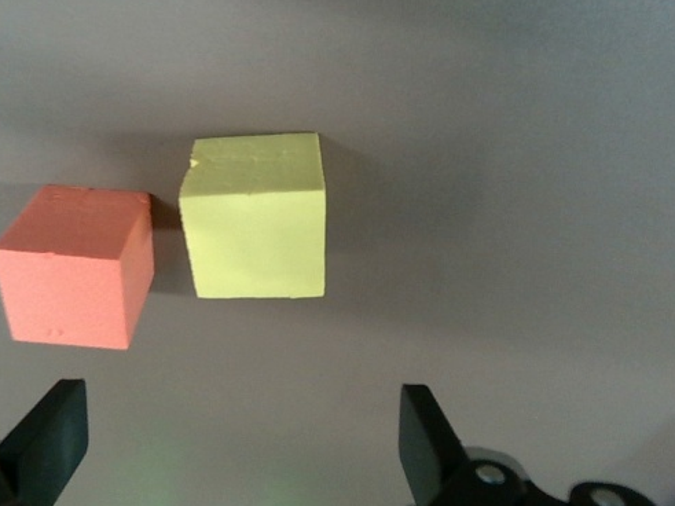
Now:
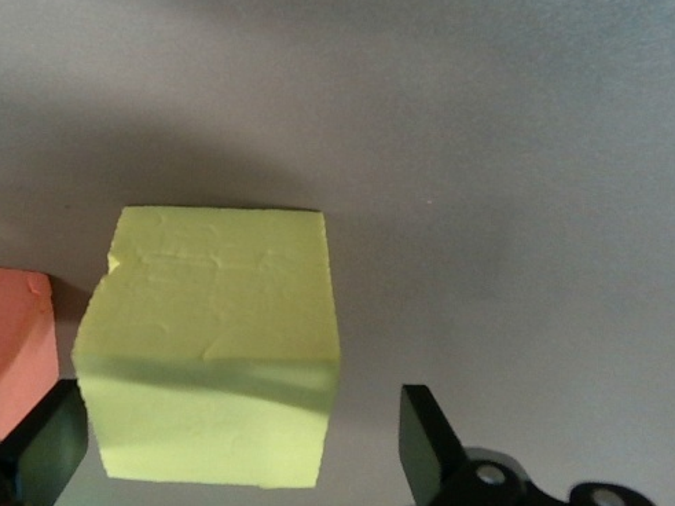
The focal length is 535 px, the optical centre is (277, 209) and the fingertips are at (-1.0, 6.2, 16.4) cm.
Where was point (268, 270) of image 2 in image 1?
[284, 159]
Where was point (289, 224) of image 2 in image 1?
[296, 139]
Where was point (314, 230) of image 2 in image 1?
[312, 140]
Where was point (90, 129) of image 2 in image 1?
[176, 92]
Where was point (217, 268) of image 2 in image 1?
[254, 161]
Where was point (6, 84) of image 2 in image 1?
[128, 66]
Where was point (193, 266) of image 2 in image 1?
[240, 161]
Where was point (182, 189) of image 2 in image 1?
[230, 125]
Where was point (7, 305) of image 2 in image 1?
[127, 207]
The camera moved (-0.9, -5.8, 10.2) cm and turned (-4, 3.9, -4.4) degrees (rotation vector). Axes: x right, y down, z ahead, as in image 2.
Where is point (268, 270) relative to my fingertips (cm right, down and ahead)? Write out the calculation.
Same point in image 1: (284, 159)
Lens distortion: small
With the camera's turn undone = (284, 159) rotated by (4, -3.9, 4.4) degrees = (253, 120)
Disparity in y = 120 - 270 = -150 px
Pixels from centre = 120 - 209 = -89 px
Depth = (focal length * move down - pixels from centre * move ahead) / disparity = (535 * (-5.8) - (-89) * 10.2) / (-150) = (-3103 - (-907.8)) / (-150) = -2195.2 / (-150) = 14.6 cm
Right of the camera = (x - centre x) * depth / focal length = (268 - 277) * 14.6 / 535 = -0.2 cm
Down from the camera = (y - centre y) * depth / focal length = (270 - 209) * 14.6 / 535 = 1.7 cm
From the fingertips = (right, down, depth) - fingertips = (-0.2, 1.7, 14.6) - (-1.0, 6.2, 16.4) = (0.8, -4.5, -1.8) cm
Would closing now pinch that exact spot? no
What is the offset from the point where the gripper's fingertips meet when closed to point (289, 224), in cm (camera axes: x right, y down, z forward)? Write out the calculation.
Same point in image 1: (296, 139)
Lens distortion: small
With the camera's turn undone = (296, 139) rotated by (4, -3.9, 4.4) degrees = (266, 101)
Disparity in y = 101 - 224 = -123 px
Pixels from centre = 101 - 209 = -108 px
Depth = (focal length * move down - pixels from centre * move ahead) / disparity = (535 * (-5.8) - (-108) * 10.2) / (-123) = (-3103 - (-1101.6)) / (-123) = -2001.4 / (-123) = 16.3 cm
Right of the camera = (x - centre x) * depth / focal length = (289 - 277) * 16.3 / 535 = 0.4 cm
Down from the camera = (y - centre y) * depth / focal length = (224 - 209) * 16.3 / 535 = 0.5 cm
From the fingertips = (right, down, depth) - fingertips = (0.4, 0.5, 16.3) - (-1.0, 6.2, 16.4) = (1.4, -5.7, -0.1) cm
Would closing now pinch that exact spot? no
